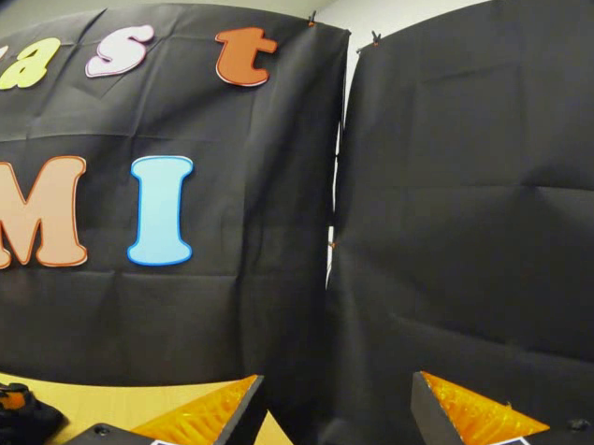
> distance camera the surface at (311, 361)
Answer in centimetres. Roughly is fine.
102 centimetres
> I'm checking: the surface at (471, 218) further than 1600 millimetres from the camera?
No
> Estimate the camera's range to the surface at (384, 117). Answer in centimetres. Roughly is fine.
94 centimetres
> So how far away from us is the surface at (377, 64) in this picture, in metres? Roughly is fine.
1.03 metres
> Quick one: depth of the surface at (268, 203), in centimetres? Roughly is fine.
95 centimetres
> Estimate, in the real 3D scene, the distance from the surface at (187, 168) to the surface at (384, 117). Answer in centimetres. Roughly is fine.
64 centimetres
